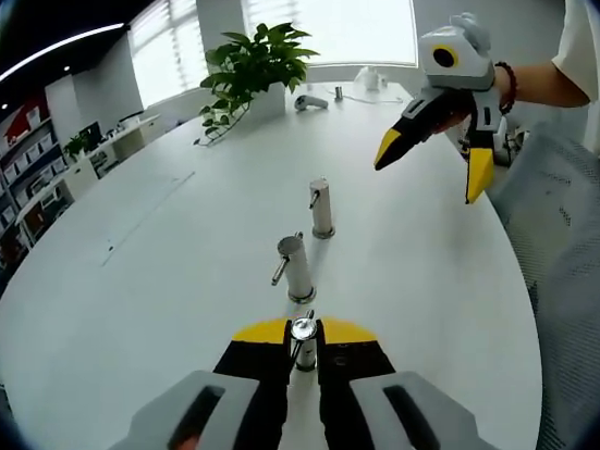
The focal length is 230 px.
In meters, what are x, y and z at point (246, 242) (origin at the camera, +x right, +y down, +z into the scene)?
(-0.064, 0.022, 0.271)

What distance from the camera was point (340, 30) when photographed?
1.617 meters

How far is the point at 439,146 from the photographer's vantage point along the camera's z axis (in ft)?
1.412

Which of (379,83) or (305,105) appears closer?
(305,105)

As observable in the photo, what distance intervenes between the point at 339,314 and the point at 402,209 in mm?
170

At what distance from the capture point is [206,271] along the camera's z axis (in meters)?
0.243

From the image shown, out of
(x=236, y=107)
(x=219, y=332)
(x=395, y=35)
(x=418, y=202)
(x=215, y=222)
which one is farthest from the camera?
(x=395, y=35)

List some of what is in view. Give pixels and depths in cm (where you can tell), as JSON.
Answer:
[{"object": "potted plant", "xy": [256, 57], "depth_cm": 58.2}, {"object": "grey chair", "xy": [577, 247]}]

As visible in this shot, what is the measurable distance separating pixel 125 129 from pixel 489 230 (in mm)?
3744

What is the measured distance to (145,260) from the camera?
268mm

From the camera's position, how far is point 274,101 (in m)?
0.698

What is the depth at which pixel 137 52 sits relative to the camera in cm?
233.1

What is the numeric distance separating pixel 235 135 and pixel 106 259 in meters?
0.521

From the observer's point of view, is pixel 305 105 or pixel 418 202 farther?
pixel 305 105

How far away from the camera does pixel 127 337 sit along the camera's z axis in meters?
0.175

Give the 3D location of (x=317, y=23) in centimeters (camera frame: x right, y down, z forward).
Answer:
(17.4, -200.1, 161.7)

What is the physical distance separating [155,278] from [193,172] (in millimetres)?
309

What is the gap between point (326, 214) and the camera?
244mm
